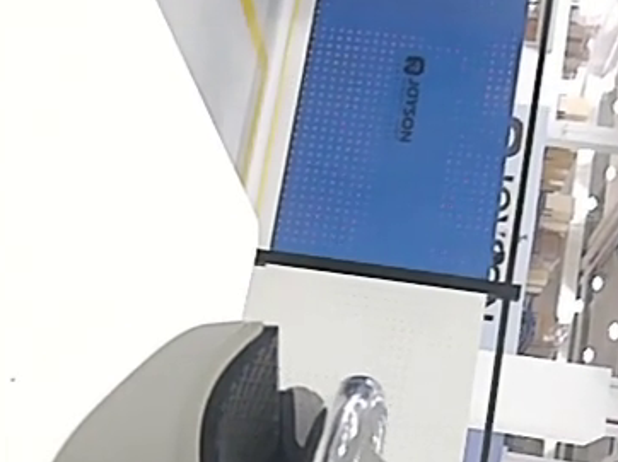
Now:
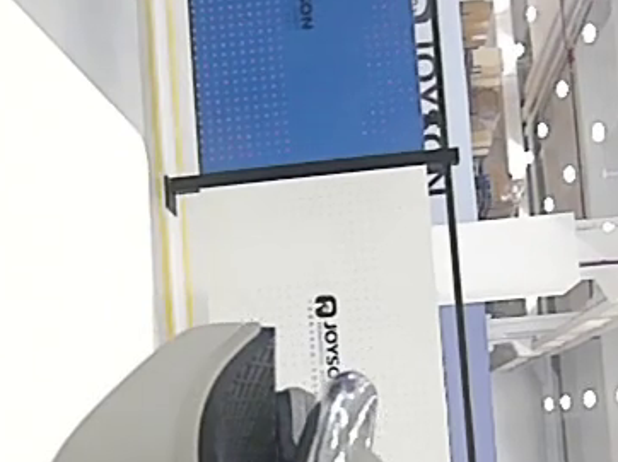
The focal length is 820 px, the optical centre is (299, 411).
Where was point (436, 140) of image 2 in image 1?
[501, 273]
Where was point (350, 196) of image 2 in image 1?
[407, 305]
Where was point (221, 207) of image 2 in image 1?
[284, 285]
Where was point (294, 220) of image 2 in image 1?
[347, 315]
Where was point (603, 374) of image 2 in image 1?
out of view
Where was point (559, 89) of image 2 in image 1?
out of view
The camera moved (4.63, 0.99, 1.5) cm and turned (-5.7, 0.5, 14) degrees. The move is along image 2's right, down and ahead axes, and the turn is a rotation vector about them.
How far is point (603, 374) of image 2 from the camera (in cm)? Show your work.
In image 1: out of view, so can't triangulate
Estimated depth ≈ 684.6 cm
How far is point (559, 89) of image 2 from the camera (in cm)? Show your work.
In image 1: out of view, so can't triangulate
Estimated depth ≈ 641.9 cm
